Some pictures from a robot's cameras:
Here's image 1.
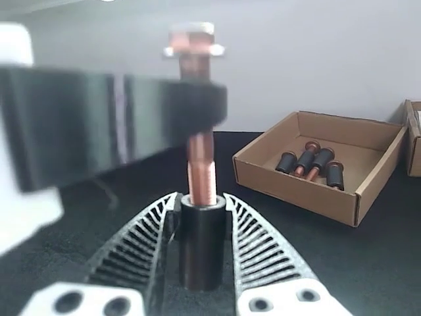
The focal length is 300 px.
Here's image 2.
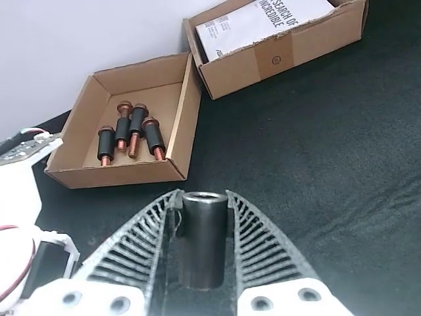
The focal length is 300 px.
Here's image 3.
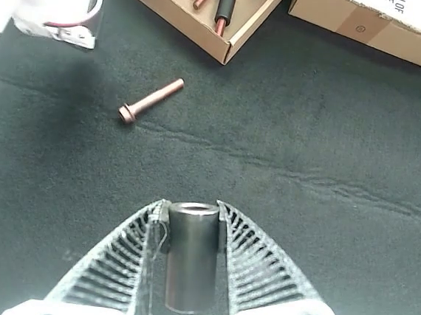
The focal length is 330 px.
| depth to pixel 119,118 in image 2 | 0.370 m |
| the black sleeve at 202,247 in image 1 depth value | 0.122 m |
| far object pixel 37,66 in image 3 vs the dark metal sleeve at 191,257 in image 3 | pixel 37,66 in image 3 |
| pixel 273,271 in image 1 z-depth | 0.089 m |
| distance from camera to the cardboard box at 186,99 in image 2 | 0.326 m |
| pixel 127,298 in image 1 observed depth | 0.075 m |
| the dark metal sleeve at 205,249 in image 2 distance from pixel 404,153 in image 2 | 0.210 m |
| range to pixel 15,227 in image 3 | 0.305 m |
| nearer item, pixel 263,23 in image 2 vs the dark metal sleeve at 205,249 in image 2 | the dark metal sleeve at 205,249 in image 2 |
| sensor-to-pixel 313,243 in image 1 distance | 0.295 m |
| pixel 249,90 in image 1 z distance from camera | 0.484 m |
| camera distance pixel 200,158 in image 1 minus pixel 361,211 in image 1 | -0.164 m |
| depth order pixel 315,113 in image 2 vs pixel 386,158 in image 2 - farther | pixel 315,113 in image 2 |
